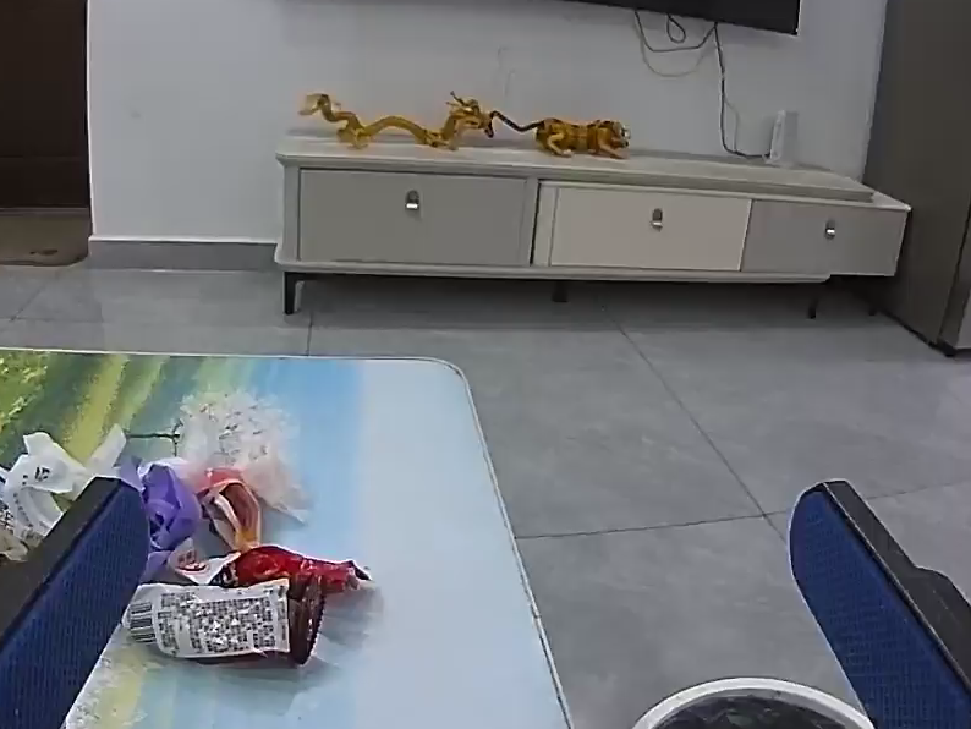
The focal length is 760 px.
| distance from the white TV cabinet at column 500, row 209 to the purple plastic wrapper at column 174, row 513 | 61 in |
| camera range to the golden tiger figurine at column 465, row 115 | 77 in |
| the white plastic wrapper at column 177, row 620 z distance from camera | 12 in |
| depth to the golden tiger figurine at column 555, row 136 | 78 in |
